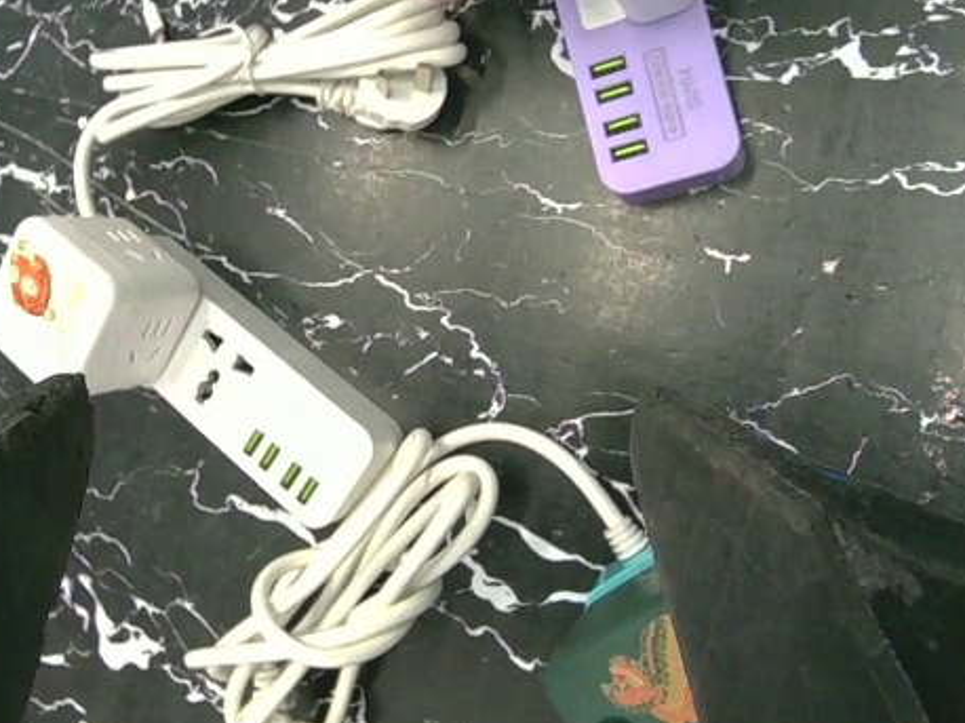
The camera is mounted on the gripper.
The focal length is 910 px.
lateral delta fingertips to the white adapter at <108, 308>
96 mm to the left
How far am I from the purple power strip, measured at the fingertips?
215 mm
